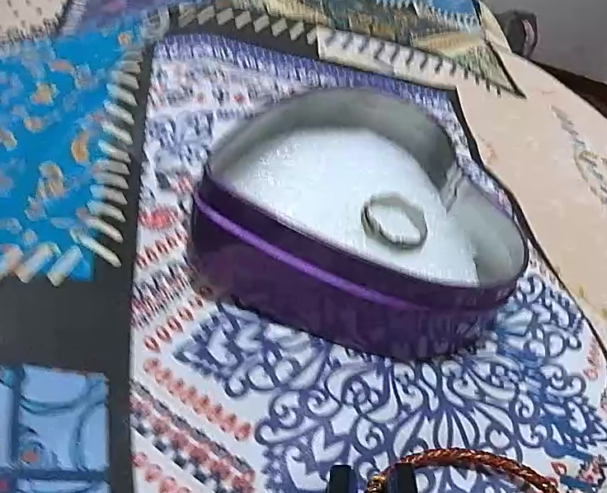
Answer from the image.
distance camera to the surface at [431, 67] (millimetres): 292
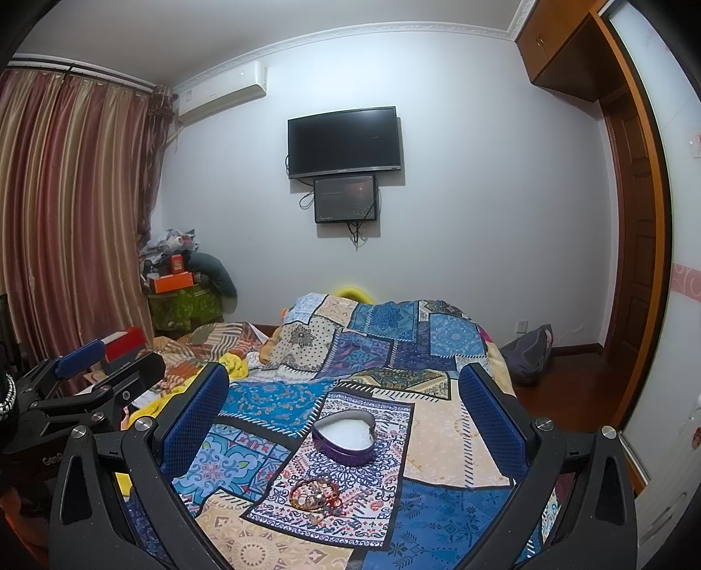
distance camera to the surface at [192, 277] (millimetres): 1660
